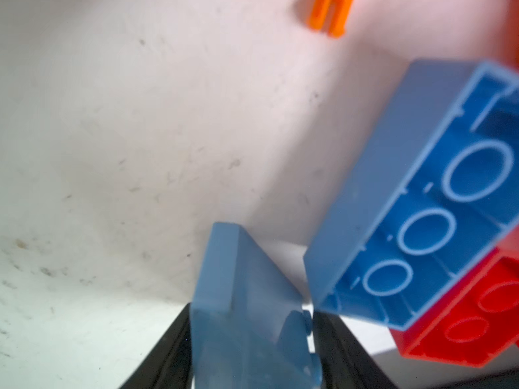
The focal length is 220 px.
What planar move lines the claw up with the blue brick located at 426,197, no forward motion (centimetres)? right: 4.1 and up: 6.1
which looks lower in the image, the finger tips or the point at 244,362 the point at 244,362
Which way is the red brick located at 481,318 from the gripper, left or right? right
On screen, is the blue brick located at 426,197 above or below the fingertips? above
